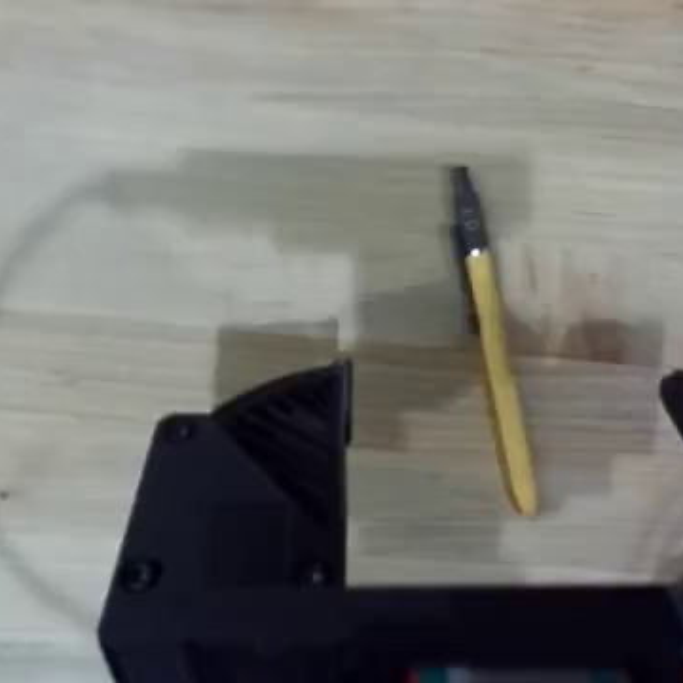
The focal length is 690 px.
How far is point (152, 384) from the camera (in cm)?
28.0
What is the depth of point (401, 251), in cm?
28.3
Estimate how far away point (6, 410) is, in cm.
27.7
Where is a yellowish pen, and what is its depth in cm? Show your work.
Pixel: (498, 370)
Opposite edges: (458, 168), (524, 514)
Apparent size = sqrt((524 - 458)^2 + (514 - 168)^2) = 352 px
Real size: about 14.6 cm
Depth = focal length * real size / apparent size = 690 * 14.6 / 352 = 28.6 cm
